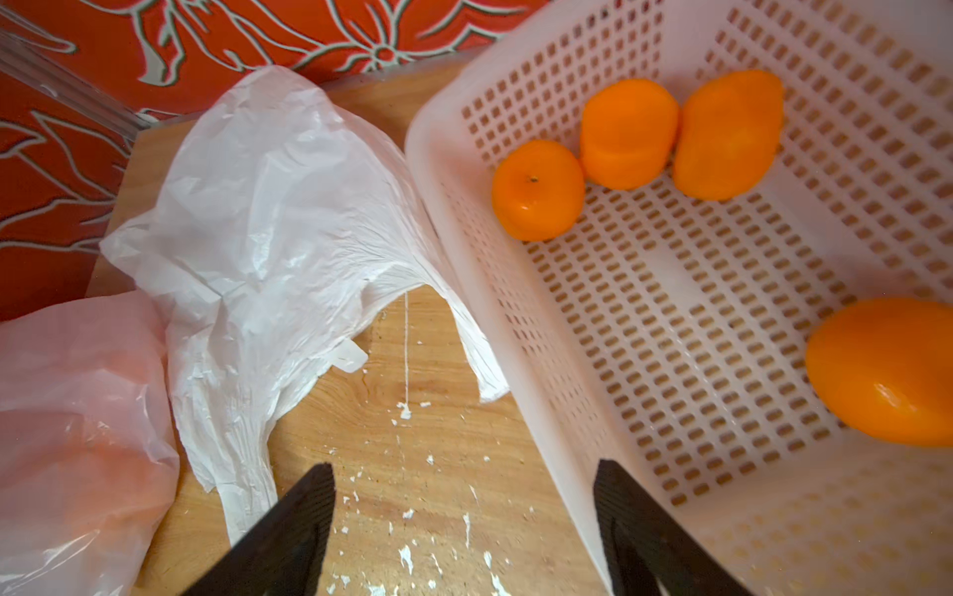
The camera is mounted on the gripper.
true width of the orange near <537, 179> = 73mm
line length the orange near <537, 179> to the perforated basket near <650, 319> = 136mm
